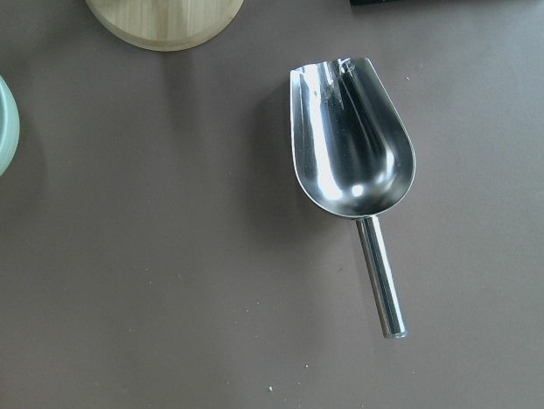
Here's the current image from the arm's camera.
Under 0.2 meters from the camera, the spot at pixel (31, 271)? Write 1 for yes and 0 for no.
0
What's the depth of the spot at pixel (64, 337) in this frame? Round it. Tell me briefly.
0.35 meters.
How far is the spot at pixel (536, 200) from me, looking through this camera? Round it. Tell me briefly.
0.37 meters, roughly.
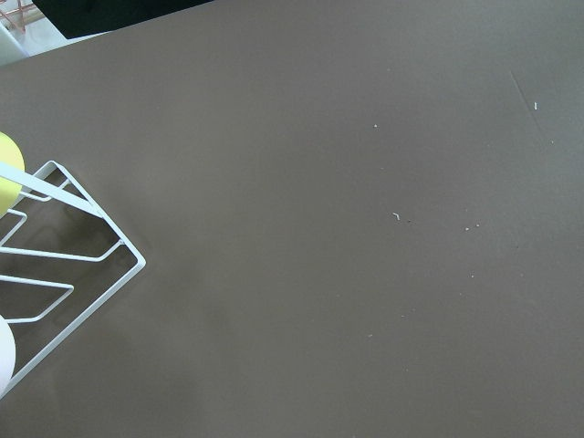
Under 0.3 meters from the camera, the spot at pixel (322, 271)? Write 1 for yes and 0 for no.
0
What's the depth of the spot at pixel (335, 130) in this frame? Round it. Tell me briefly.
0.40 meters.
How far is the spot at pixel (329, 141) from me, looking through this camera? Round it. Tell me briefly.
0.40 meters, roughly.
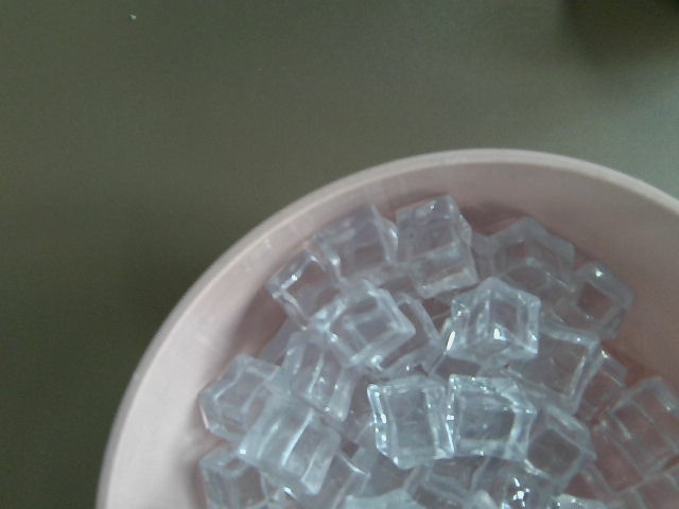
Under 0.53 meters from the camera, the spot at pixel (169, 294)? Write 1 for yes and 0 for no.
1
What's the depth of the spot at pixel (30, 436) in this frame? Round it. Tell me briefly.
0.21 meters.
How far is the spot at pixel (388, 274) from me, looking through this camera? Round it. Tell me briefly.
0.16 meters, roughly.
